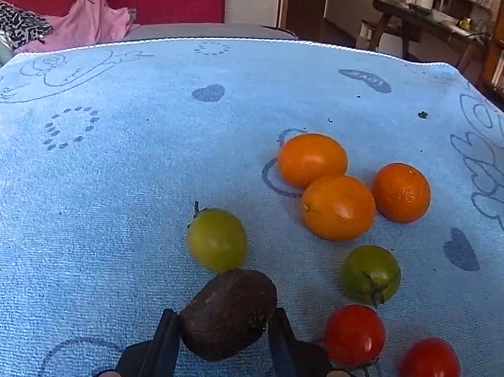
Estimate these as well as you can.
> If the photo were rotated a quarter turn counterclockwise, would the green tomato at (372, 276) end up nearer the bottom or top?
(A) top
(B) bottom
(A)
> If the camera rolled a half turn around its lens axis, which side of the image would the green tomato at (372, 276) be on, left or right?
(A) left
(B) right
(A)
> In the camera image, which way does the gripper travel when it goes straight from the brown wrinkled fruit at (231, 311) over to the red tomato at (354, 337): right or left?
(A) right
(B) left
(A)
> Moving the blue towel at (23, 250) away from the photo's centre by pushing: which side is the pusher on, left or right?
(A) left
(B) right
(B)
